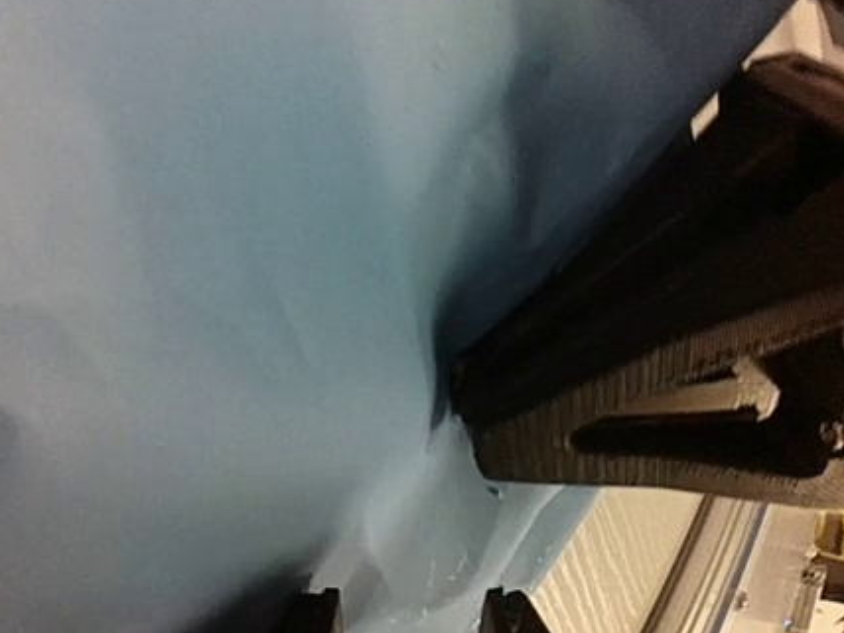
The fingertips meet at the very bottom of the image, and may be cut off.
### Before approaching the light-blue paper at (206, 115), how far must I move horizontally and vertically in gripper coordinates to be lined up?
Go 2.4 centimetres left and 7.3 centimetres up.

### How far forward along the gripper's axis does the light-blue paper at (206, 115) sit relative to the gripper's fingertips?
About 0.9 centimetres.

